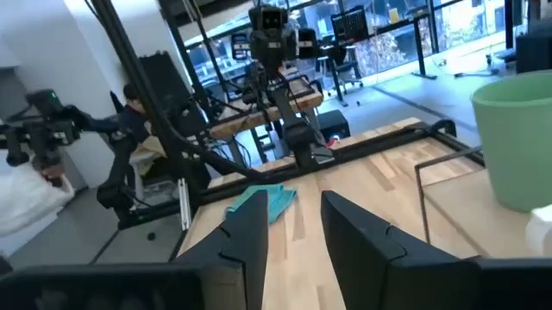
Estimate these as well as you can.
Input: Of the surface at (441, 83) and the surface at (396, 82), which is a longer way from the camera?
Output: The surface at (396, 82) sits farther back.
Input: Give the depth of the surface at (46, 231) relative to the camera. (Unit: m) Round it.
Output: The depth is 3.8 m.
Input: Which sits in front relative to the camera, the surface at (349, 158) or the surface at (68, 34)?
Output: Looks like the surface at (349, 158).
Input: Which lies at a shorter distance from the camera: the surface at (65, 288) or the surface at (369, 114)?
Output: The surface at (65, 288) is nearer.
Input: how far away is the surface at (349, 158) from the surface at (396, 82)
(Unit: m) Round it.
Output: That's roughly 4.4 m.
